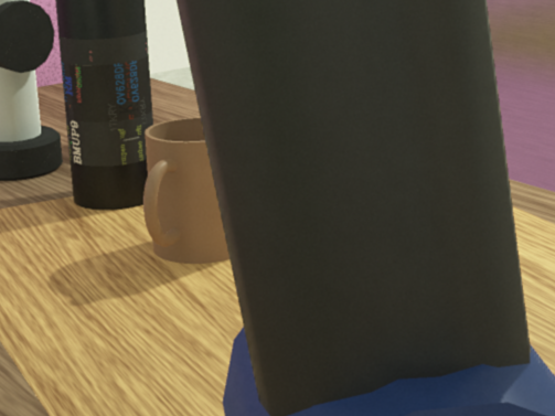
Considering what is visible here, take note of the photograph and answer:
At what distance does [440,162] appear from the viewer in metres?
0.302

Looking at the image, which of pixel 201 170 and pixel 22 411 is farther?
pixel 201 170

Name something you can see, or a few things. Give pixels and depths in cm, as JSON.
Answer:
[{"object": "mug", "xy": [182, 194], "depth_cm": 88.9}]

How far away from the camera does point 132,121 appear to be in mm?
1021

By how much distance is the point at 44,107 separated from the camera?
142.3 centimetres

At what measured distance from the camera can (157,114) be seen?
136.9cm

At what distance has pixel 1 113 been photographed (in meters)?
1.128

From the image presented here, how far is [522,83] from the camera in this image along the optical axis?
138.0 cm

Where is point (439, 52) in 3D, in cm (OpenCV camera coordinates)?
(4.0, -3.8, 29.5)

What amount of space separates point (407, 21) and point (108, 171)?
2.488ft

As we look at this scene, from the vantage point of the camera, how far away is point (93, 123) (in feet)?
3.324

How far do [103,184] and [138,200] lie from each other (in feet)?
0.113

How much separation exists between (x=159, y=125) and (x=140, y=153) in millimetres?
108

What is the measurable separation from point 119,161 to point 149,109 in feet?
0.175

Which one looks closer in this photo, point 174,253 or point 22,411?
point 22,411

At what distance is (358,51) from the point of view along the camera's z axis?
28.8 cm

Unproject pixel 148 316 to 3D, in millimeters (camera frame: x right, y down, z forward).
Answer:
(-88, 74, 813)
